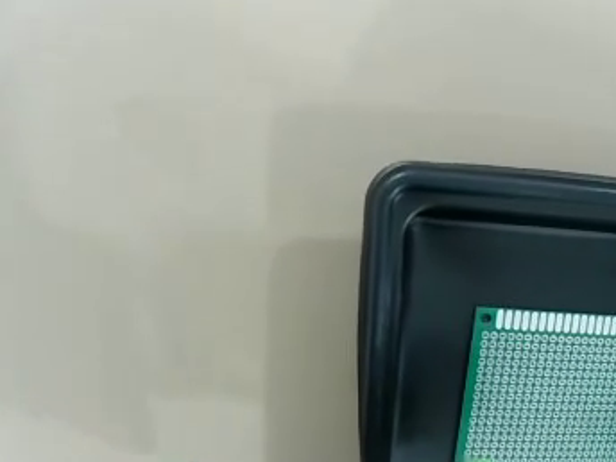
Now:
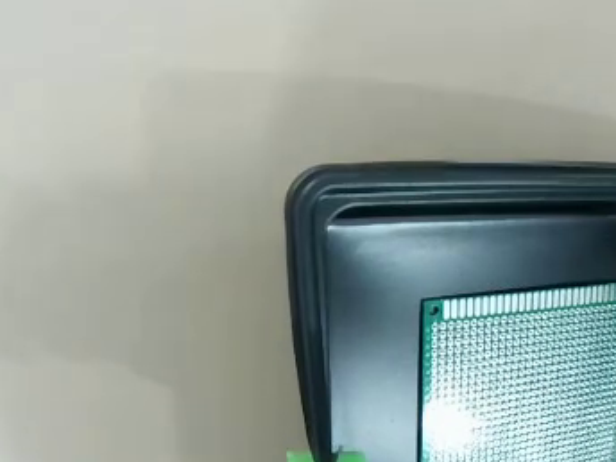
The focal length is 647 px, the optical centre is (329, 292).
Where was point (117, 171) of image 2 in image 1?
out of view
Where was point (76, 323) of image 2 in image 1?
out of view
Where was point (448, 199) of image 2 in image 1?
moved
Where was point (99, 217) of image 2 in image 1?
out of view
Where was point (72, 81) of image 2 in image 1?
out of view
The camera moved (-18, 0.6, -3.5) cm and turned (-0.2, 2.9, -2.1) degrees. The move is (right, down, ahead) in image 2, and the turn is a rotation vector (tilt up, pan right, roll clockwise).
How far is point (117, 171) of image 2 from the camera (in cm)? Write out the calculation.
In image 1: out of view, so can't triangulate
Depth ≈ 17.7 cm
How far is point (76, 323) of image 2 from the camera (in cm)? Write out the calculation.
In image 1: out of view, so can't triangulate
Depth ≈ 18.6 cm
